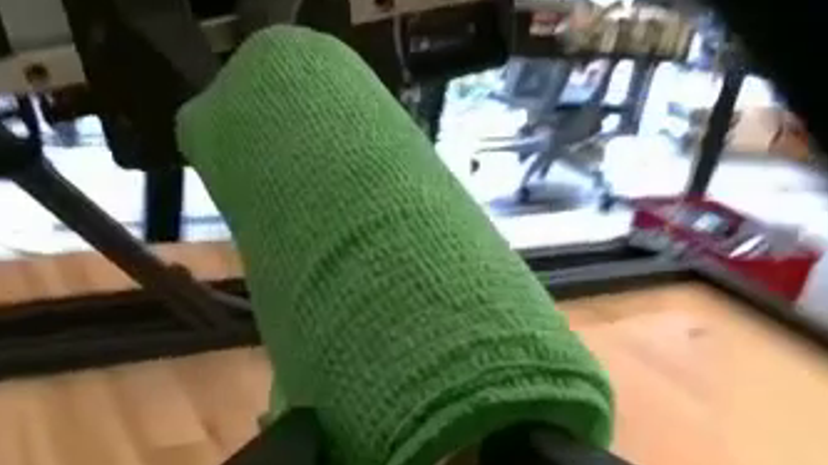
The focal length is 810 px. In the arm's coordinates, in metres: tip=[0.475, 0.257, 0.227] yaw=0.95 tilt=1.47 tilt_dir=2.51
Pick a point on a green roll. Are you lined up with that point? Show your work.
Green roll: pixel (421, 341)
Spot straight below the gripper: (423, 439)
Gap right in the image ≈ -0.002 m
Gap up in the image ≈ 0.001 m
Image right, in the arm's axes = (cos(yaw), sin(yaw)) = (cos(0.95), sin(0.95)) = (0.582, 0.813)
Image up, in the arm's axes = (-sin(yaw), cos(yaw)) = (-0.813, 0.582)
Move = gap right × image right + gap up × image up = -0.002 × (0.582, 0.813) + 0.001 × (-0.813, 0.582) = (-0.002, -0.001) m
New position = tip + move = (0.475, 0.257) + (-0.002, -0.001) = (0.473, 0.256) m
Length of the move = √((-0.002)² + (-0.001)²) = 0.002 m
Lined up (within 0.02 m)? 0.002 < 0.02, so yes
